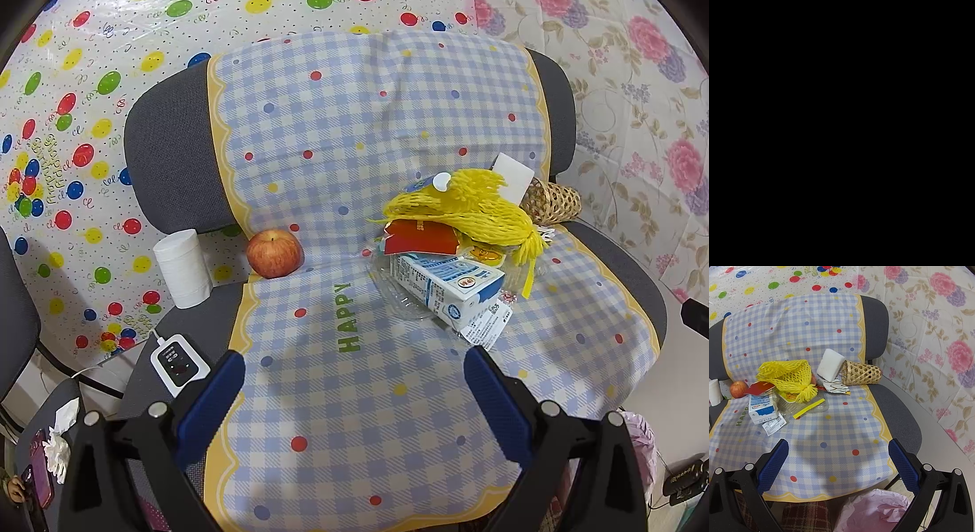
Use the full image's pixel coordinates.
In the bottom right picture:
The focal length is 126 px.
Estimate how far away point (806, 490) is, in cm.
22.1
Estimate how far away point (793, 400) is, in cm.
32.3
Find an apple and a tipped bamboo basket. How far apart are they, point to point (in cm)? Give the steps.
Apple: pixel (738, 389), depth ≈ 38.7 cm
Tipped bamboo basket: pixel (861, 372), depth ≈ 41.8 cm
Offset in the image plane ≈ 48.0 cm
Depth offset = 41.8 - 38.7 = 3.1 cm
Distance = √(offset in the image plane² + depth offset²) = √(48.0² + 3.1²) = 48.1 cm
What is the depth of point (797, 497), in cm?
22.0
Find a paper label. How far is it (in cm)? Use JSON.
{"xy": [774, 425], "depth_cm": 28.7}
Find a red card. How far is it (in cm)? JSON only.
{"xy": [760, 388], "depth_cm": 30.0}
